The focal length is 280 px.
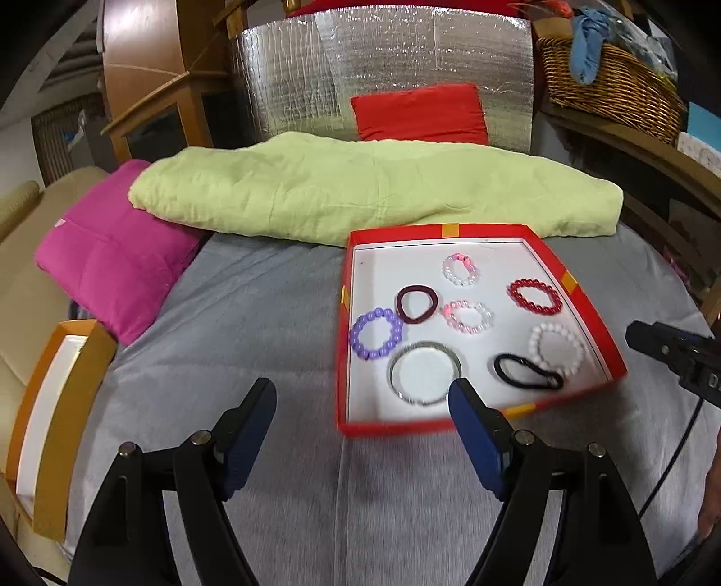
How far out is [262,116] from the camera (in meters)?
0.750

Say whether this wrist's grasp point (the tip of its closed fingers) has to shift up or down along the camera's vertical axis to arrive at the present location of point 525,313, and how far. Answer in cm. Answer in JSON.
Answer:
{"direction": "up", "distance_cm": 3.0}

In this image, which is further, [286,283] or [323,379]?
[286,283]

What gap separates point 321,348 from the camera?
0.272 m

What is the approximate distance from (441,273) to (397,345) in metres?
0.119

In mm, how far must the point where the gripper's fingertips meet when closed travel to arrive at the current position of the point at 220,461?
78

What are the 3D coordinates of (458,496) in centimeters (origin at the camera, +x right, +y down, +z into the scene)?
(7.0, 13.3, 15.5)

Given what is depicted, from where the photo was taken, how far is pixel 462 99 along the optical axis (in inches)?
24.98

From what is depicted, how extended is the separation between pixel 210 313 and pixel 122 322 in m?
0.164

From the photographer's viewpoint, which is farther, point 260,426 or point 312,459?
point 312,459

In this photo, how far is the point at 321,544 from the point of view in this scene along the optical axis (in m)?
0.140

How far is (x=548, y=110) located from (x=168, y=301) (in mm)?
1181

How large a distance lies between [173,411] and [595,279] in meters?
0.564

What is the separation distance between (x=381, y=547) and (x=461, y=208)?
415 mm

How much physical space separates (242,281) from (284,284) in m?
0.068

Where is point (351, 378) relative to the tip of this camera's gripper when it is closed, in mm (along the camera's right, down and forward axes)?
(-7, 27, 108)

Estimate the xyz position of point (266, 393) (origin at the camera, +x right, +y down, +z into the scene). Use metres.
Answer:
(-0.037, 0.034, 0.103)

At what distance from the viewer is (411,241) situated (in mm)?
371

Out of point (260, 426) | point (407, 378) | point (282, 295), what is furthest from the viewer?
point (282, 295)

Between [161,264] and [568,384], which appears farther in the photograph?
[161,264]

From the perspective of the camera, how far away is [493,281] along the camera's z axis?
301mm

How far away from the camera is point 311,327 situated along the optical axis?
0.293 meters

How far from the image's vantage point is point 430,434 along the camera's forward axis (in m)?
0.194

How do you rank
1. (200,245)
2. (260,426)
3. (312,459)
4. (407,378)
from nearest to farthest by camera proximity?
(260,426) → (312,459) → (407,378) → (200,245)

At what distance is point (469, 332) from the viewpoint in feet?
0.827

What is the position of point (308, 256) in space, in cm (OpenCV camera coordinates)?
(-7.3, -7.5, 38.7)

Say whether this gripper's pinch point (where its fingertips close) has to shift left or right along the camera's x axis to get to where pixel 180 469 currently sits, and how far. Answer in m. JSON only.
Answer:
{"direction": "left", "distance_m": 0.050}
